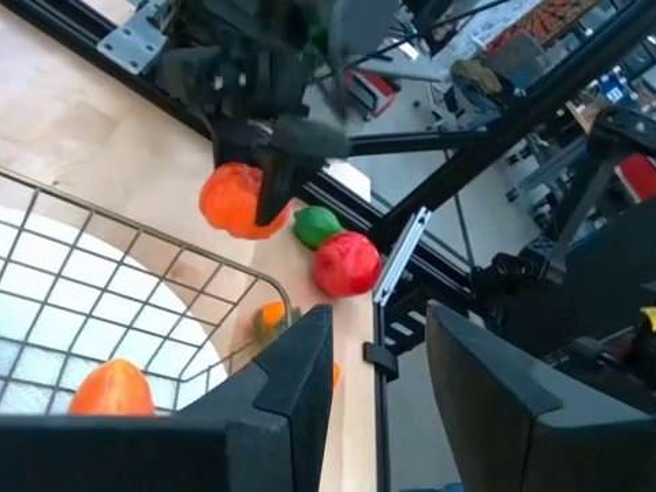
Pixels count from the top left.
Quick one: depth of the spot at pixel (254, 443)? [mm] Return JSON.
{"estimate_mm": 46}
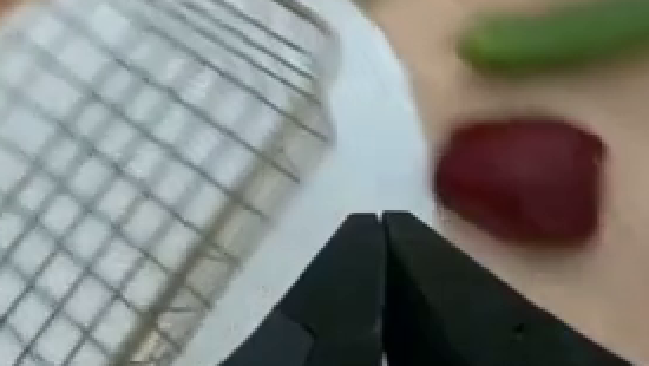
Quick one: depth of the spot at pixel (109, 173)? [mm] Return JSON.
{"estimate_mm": 469}
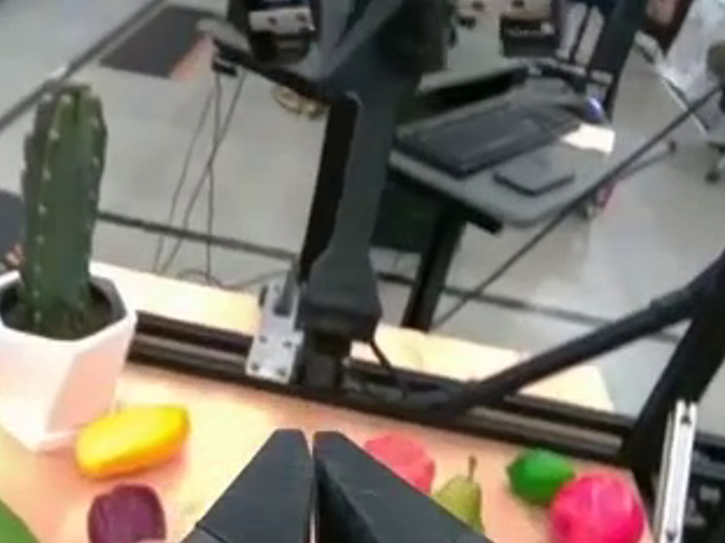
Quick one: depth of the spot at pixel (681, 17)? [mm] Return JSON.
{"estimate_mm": 5201}
